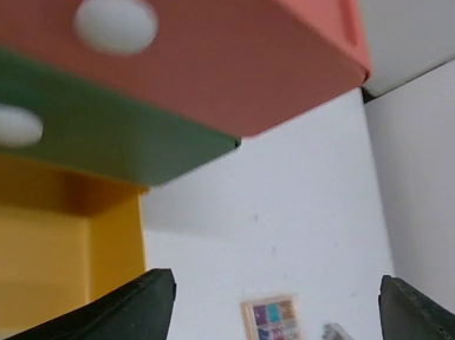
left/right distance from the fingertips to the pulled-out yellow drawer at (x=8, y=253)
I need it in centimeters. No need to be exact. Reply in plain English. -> The left/right gap between the gripper fingers and the pulled-out yellow drawer at (x=8, y=253) measures 16 cm to the left.
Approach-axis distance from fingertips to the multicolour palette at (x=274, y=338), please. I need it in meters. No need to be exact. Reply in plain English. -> To be level with the multicolour palette at (x=274, y=338), the gripper must still advance 0.12 m.
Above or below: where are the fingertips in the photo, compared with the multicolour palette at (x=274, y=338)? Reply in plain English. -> In the photo, the fingertips are above the multicolour palette at (x=274, y=338).
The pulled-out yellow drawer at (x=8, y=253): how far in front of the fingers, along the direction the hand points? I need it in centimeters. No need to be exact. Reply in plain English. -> In the pointing direction, the distance still to close between the jaws and the pulled-out yellow drawer at (x=8, y=253) is 8 cm.
